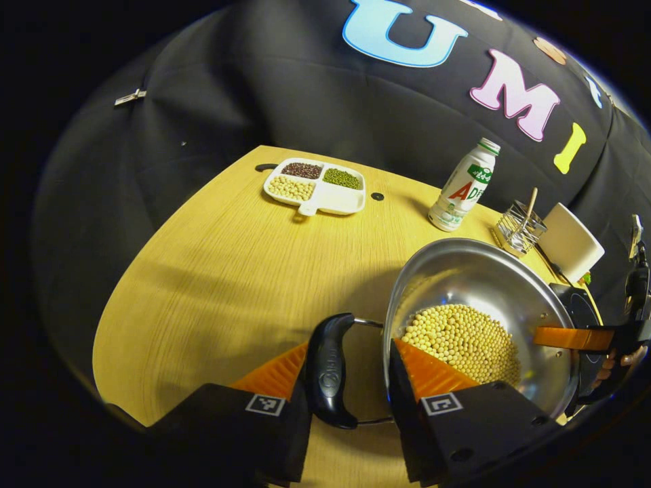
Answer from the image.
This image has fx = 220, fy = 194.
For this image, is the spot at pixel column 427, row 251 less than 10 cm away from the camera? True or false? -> false
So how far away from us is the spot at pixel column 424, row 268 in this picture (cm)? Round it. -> The camera is 18 cm from the spot at pixel column 424, row 268.
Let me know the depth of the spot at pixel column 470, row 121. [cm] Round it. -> About 42 cm from the camera.
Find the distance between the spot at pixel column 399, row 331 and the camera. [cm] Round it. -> It's about 18 cm away.
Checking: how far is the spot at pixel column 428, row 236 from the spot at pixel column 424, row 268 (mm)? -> Roughly 168 mm.
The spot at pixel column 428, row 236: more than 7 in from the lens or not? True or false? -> true
